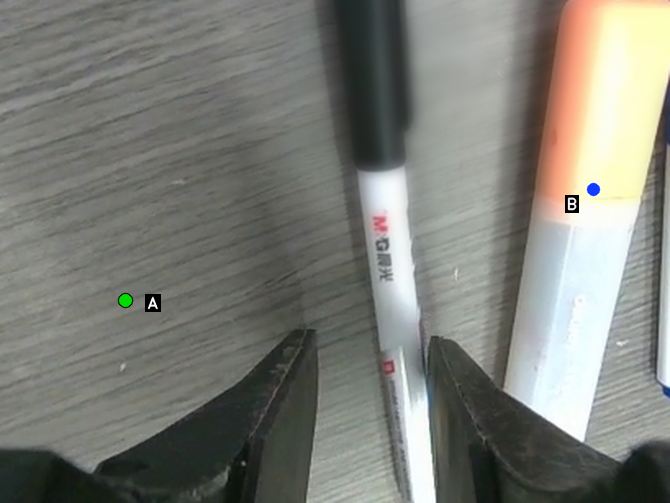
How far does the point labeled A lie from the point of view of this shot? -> 14.3 centimetres
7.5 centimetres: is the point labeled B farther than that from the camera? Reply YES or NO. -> YES
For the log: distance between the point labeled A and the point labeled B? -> 10.3 centimetres
